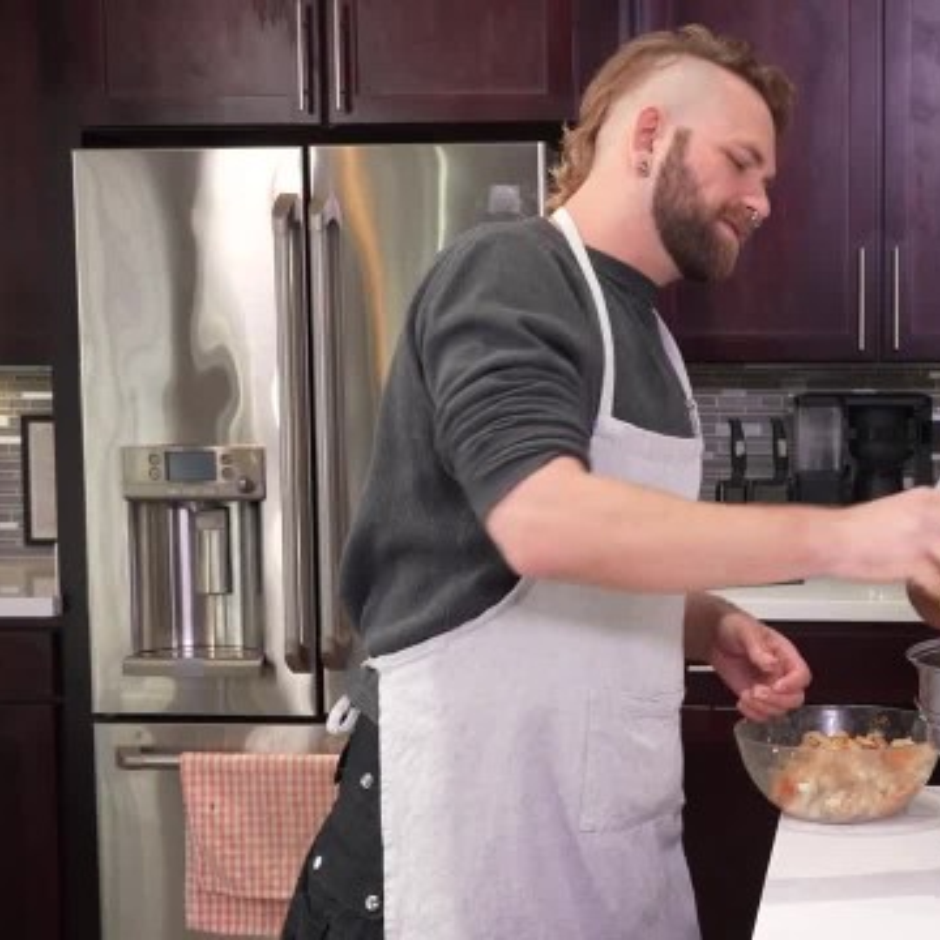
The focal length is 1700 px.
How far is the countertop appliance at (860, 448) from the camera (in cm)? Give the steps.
Edges: (788, 448), (932, 448)
True span ~ 30.6 cm
Span in pixels = 932 - 788 = 144 px
Distance from the camera = focal length * true span / span in pixels = 1700 * 30.6 / 144 = 361.2 cm
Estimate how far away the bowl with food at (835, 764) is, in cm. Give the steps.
Edges: (741, 758), (938, 758)
True span ~ 20.4 cm
Span in pixels = 938 - 741 = 197 px
Distance from the camera = focal length * true span / span in pixels = 1700 * 20.4 / 197 = 176.0 cm
